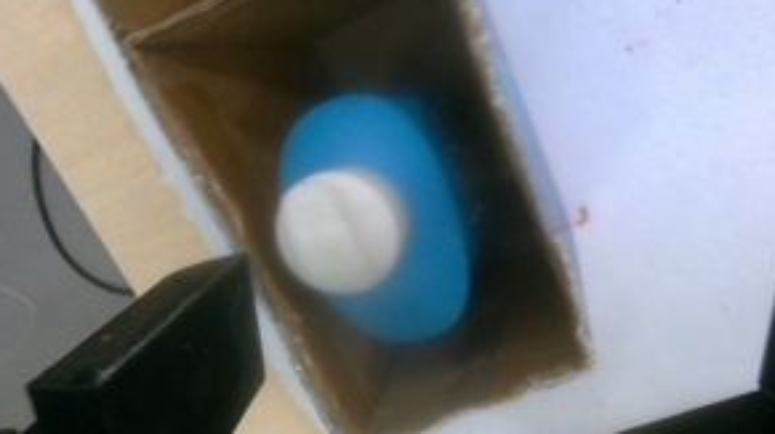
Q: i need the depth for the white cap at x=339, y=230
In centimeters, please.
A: 14.5 cm
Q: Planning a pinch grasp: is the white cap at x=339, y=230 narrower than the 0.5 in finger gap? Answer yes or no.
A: No
